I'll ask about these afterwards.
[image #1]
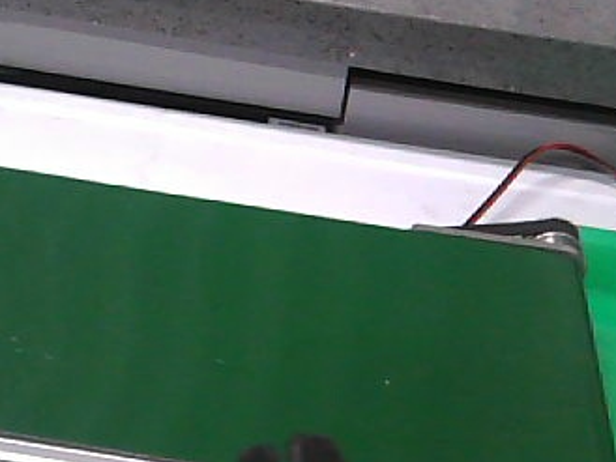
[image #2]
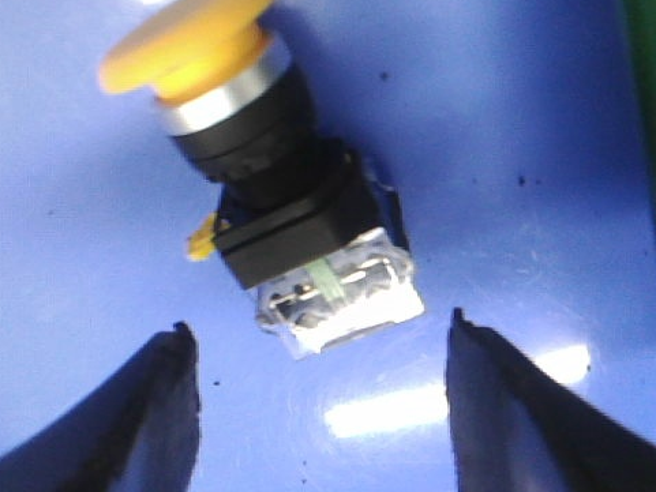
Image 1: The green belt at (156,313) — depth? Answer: About 35.5 centimetres.
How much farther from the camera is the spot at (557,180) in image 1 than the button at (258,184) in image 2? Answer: 42.8 centimetres.
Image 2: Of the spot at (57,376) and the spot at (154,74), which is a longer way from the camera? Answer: The spot at (57,376).
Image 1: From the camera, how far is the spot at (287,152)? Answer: About 54.9 centimetres.
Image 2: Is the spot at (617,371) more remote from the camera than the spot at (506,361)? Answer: Yes.
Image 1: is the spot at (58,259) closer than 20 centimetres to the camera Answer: No.
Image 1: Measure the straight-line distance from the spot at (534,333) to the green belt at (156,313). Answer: About 15.1 centimetres.
